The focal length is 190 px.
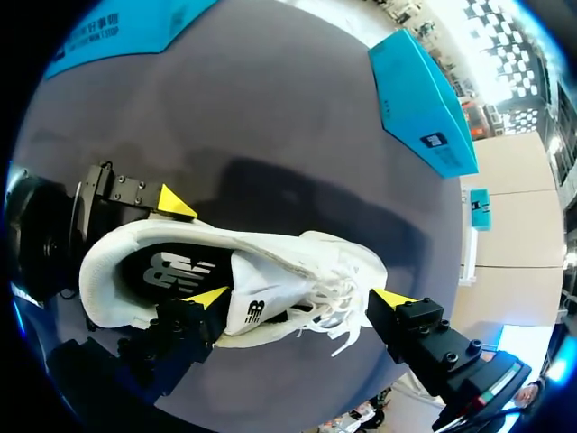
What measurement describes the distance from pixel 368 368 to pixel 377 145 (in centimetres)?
44.1

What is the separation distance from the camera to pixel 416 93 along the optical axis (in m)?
0.24

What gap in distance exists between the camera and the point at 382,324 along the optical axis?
8.6 centimetres

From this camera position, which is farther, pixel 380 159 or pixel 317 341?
pixel 380 159

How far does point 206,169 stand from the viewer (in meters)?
0.17

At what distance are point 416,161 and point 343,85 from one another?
25.0cm

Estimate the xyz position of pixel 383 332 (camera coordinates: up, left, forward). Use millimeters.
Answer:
(-60, -45, 83)

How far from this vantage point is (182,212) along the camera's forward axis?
0.425ft

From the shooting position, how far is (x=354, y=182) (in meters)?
0.27

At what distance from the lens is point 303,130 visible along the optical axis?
22.7 centimetres

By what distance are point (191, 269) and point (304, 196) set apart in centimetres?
14.8

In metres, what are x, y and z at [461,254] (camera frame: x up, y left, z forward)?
(-0.147, -0.709, 0.609)

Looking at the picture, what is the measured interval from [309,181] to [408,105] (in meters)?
0.25

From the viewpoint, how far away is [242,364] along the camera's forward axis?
17.5cm

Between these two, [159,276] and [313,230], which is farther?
[313,230]

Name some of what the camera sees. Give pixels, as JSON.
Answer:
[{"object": "tongue", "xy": [257, 307]}, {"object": "laces", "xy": [334, 302]}]

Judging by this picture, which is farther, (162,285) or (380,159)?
(380,159)

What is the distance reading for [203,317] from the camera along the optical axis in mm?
70
